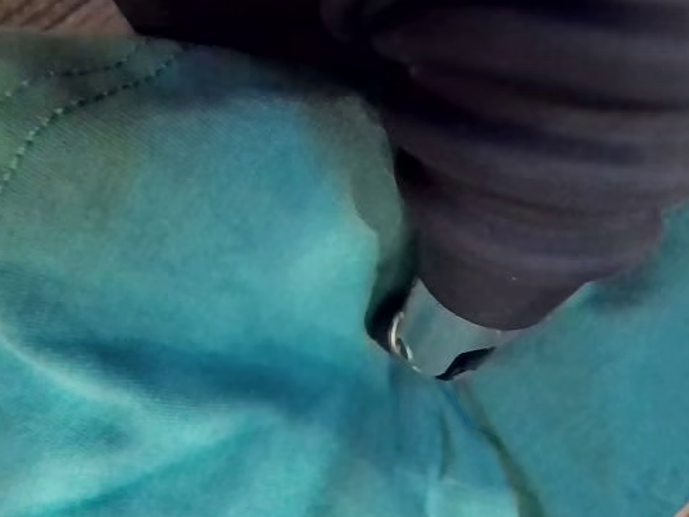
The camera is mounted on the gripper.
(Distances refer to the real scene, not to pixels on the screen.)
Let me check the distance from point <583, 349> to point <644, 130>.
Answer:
6.6cm
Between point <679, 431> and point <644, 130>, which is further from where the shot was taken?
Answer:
Point <679, 431>
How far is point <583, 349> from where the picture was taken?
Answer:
10.2cm
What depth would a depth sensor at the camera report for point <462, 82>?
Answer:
6.0cm
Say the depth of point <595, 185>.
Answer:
6.1cm
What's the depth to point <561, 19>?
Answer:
4.5cm
